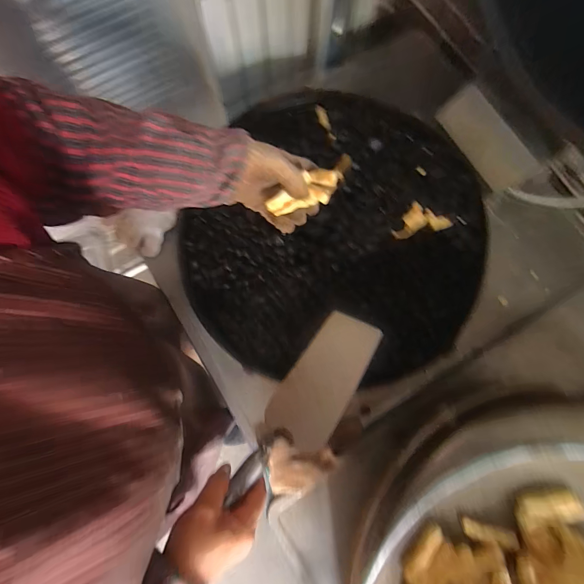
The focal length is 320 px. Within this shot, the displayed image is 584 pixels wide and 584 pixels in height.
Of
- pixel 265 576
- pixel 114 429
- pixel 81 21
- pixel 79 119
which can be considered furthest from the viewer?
pixel 265 576

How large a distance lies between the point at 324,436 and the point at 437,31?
2.921ft

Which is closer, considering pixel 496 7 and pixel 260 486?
pixel 260 486

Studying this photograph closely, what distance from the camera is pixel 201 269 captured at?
1.832 feet

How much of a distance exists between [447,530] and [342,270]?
0.377 metres

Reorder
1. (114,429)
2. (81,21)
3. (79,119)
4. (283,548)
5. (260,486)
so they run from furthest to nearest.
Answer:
(81,21), (283,548), (260,486), (79,119), (114,429)

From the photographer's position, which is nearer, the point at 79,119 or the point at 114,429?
the point at 114,429

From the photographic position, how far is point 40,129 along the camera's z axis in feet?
0.923

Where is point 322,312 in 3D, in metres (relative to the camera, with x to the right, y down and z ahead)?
(0.052, 0.034, 0.533)

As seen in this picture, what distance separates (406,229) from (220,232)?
0.332m

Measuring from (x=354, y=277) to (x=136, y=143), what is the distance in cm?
36.2

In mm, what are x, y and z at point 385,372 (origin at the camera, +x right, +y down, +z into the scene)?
(157, 135, 539)

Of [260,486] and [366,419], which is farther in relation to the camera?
[366,419]

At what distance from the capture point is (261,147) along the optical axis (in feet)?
1.294

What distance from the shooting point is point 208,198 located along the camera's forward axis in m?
0.405

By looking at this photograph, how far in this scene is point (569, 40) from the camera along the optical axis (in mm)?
563

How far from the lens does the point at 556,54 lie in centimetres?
57.9

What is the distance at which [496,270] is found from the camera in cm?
62.3

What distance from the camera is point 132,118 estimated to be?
329mm

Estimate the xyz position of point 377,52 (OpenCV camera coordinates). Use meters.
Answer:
(0.189, -0.529, 0.706)

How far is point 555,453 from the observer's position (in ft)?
1.044

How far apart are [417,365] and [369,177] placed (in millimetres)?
339

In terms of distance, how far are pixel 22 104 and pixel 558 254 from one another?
0.886 metres
